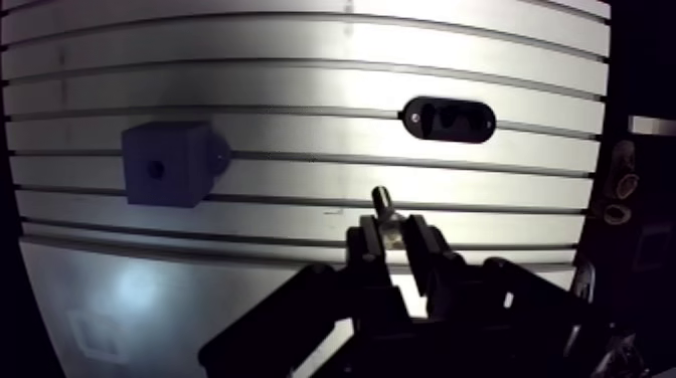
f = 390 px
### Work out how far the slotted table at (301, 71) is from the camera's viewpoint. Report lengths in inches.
I'd estimate 15.1 in.

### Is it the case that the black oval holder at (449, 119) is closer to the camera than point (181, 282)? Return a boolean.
true

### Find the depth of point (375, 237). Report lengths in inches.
Estimated at 6.0 in.

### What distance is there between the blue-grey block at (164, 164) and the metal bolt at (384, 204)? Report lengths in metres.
I get 0.236 m.

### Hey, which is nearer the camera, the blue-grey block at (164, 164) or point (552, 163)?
That would be the blue-grey block at (164, 164).

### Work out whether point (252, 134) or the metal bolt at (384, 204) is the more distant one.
It would be point (252, 134).

